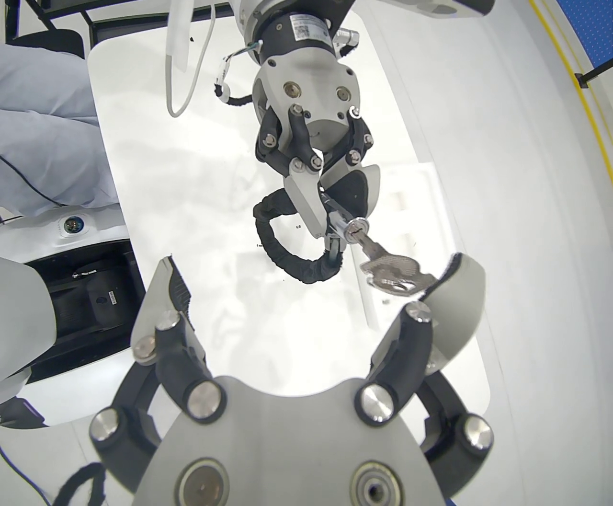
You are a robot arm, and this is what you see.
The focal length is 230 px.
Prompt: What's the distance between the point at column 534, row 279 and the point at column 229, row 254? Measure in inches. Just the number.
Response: 71.9

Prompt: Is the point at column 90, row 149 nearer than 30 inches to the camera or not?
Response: Yes.

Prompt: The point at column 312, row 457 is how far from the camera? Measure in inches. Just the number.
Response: 1.8

